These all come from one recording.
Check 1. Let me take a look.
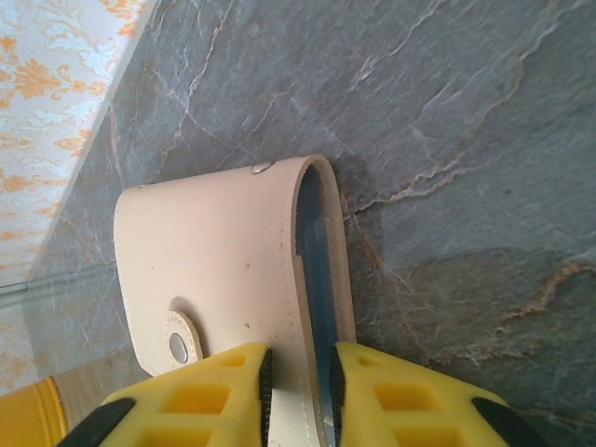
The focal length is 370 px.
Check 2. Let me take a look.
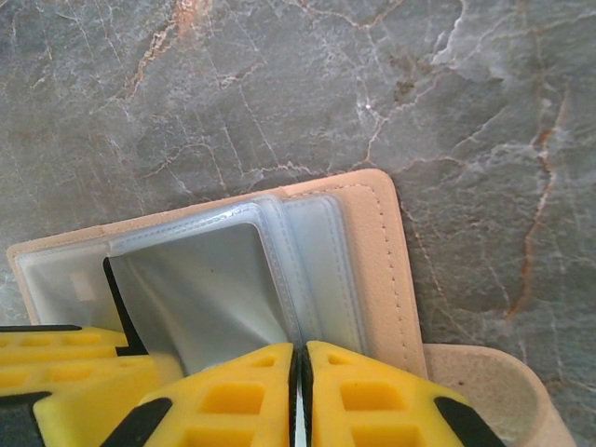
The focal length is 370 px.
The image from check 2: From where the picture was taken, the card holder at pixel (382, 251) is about 0.080 m away.
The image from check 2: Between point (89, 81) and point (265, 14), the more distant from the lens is point (89, 81).
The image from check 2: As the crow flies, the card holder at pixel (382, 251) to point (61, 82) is 0.117 m.
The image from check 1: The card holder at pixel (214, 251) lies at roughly 0.101 m from the camera.
